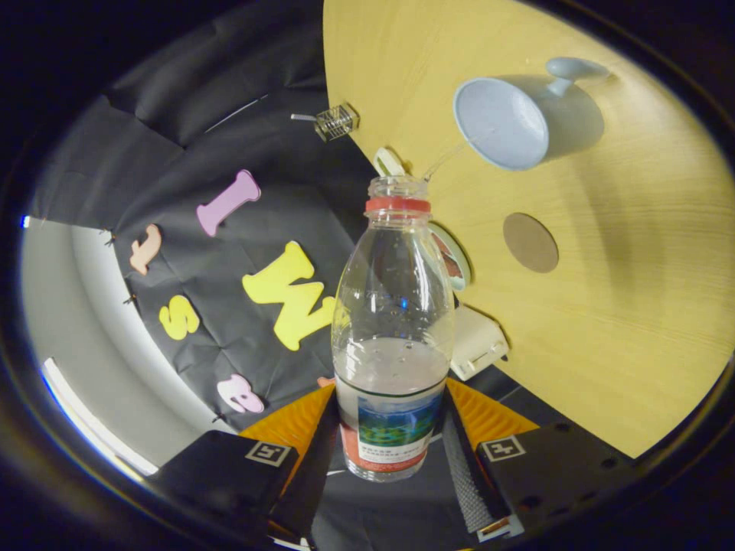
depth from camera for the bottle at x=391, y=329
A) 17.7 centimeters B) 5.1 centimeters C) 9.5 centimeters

C

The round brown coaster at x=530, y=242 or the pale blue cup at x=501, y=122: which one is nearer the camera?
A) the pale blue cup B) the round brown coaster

A

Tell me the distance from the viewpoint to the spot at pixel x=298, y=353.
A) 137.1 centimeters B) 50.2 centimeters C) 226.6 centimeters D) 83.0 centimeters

D

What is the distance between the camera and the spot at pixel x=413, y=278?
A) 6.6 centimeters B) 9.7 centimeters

B

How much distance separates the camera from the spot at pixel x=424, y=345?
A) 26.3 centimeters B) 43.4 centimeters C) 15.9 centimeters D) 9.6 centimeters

D

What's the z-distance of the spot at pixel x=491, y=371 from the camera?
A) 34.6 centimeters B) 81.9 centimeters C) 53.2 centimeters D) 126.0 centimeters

B

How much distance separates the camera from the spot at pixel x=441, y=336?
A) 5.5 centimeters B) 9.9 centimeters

B

